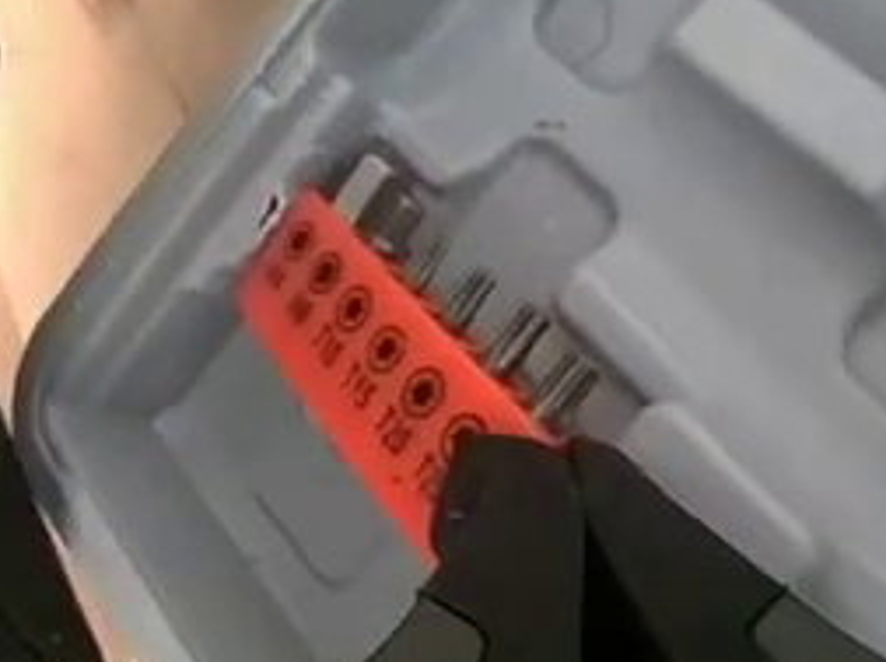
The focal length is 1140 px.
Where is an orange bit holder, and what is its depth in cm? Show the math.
Position in the image: (372, 366)
Edge pixels: (320, 422), (432, 316)
Apparent size = √((432 − 320)² + (422 − 316)²) = 154 px
True size ≈ 1.8 cm
Distance from the camera = focal length × true size / apparent size = 1140 × 1.8 / 154 = 13.3 cm
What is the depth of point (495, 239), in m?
0.133
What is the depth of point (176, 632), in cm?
13.0
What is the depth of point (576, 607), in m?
0.074
